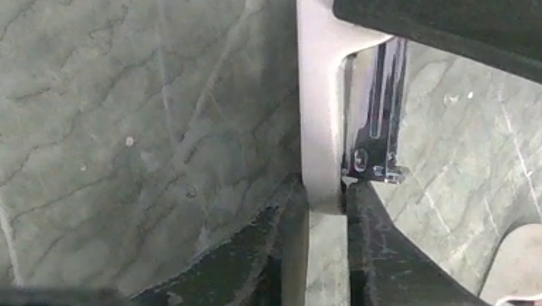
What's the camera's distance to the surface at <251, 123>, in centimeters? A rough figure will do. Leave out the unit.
15

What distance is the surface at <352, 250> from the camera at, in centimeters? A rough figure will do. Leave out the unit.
10

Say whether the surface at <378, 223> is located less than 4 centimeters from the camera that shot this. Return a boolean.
False

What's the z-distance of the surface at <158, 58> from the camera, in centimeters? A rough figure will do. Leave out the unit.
13

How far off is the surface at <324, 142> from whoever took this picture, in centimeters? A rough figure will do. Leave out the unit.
14

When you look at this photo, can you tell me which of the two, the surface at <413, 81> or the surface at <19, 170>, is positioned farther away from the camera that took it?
surface at <413, 81>

